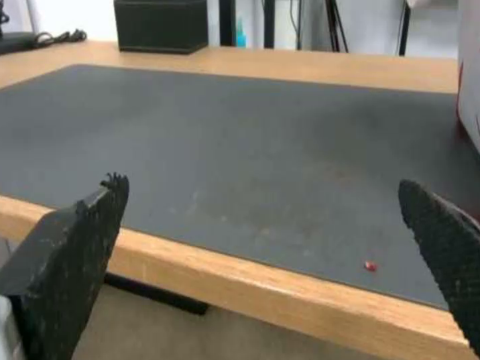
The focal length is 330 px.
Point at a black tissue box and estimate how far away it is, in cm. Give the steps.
Position in the image: (154, 25)
Endpoints: (116, 26), (206, 24)
Size in pixels = sqrt((206 - 116)**2 + (26 - 24)**2) = 90 px
True size ~ 22.6 cm
Depth = focal length * true size / size in pixels = 330 * 22.6 / 90 = 82.9 cm
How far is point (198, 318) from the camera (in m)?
1.245
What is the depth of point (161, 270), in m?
0.260
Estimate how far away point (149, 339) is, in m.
1.181
